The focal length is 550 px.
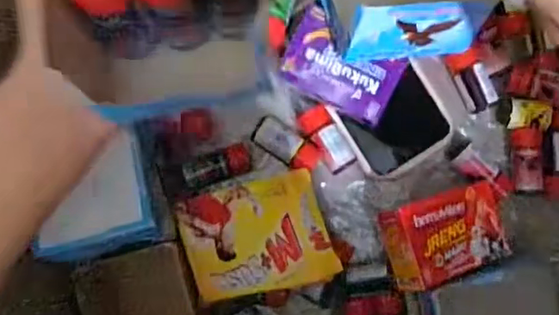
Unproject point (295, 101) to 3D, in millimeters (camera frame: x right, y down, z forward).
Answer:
(13, -44, 445)

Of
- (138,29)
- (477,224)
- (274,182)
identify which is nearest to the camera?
(138,29)

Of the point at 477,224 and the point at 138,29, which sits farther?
the point at 477,224

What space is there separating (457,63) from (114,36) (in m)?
0.285

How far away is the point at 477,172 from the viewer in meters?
0.421

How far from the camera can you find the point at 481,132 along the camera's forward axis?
455 millimetres

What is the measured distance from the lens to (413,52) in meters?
0.406

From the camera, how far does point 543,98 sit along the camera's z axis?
424mm

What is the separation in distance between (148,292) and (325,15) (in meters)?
0.234

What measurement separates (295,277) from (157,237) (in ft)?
0.314

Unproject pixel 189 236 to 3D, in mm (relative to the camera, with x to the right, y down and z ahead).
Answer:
(-64, 56, 398)

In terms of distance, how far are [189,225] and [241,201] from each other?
0.163 feet

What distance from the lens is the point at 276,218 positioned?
14.28 inches

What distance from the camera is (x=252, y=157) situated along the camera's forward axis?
0.441 metres

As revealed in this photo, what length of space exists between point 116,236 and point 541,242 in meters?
0.317

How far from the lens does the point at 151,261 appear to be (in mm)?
372

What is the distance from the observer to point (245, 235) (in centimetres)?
37.4

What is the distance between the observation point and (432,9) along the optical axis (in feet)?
1.216

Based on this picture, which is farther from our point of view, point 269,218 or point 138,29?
point 269,218

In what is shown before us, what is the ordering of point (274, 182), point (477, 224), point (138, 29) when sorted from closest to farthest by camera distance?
point (138, 29) → point (274, 182) → point (477, 224)

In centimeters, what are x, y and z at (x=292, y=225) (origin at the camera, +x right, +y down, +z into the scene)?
(0.8, 4.4, 35.6)

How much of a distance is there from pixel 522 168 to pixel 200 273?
0.265 meters
